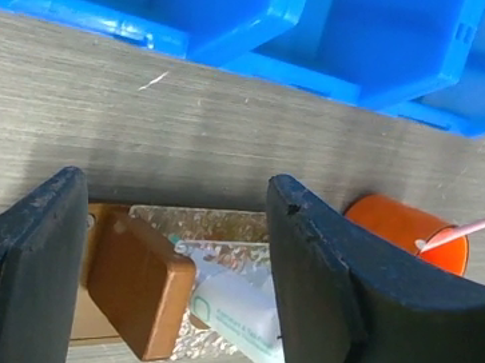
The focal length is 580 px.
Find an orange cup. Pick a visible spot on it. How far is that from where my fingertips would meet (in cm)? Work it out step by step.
Where the fingertips would meet: pixel (174, 179), depth ≈ 14.9 cm
Orange cup: pixel (398, 223), depth ≈ 49.7 cm
Ahead = object depth − fingertip depth = 49.7 − 14.9 = 34.8 cm
Right of the fingertips ≈ 18.8 cm
Down from the fingertips ≈ 8.0 cm
Distance = √(ahead² + right² + down²) = √(34.8² + 18.8² + 8.0²) = 40.4 cm
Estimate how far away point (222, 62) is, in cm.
33.3
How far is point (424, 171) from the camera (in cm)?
58.6
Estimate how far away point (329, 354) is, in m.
0.085
